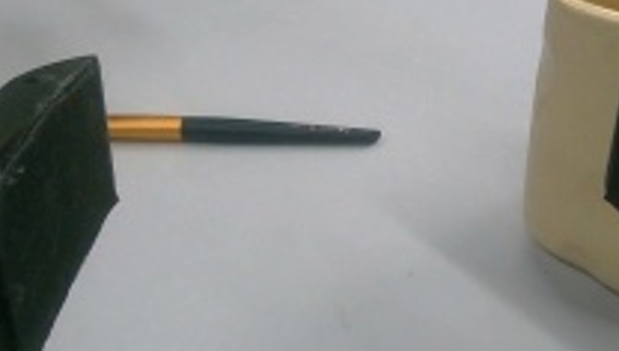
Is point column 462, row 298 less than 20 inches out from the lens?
yes

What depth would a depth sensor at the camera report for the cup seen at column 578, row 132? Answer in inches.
8.3 inches

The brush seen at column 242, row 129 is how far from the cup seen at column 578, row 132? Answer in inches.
6.9 inches

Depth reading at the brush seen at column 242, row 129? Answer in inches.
13.3 inches

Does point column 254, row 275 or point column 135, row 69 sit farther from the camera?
point column 135, row 69

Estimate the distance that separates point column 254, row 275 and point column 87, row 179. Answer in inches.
7.1 inches

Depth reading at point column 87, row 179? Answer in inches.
3.7 inches

